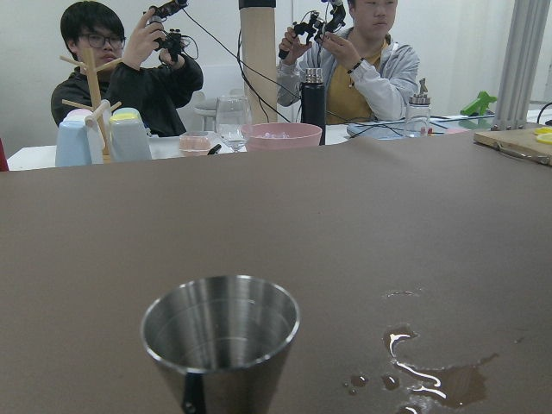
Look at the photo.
| measured depth of the spot at pixel (265, 316) | 14 centimeters |
| distance camera to the spot at pixel (509, 109) | 85 centimeters |
| the spot at pixel (97, 341) or the spot at pixel (534, 260) farther away | the spot at pixel (534, 260) |
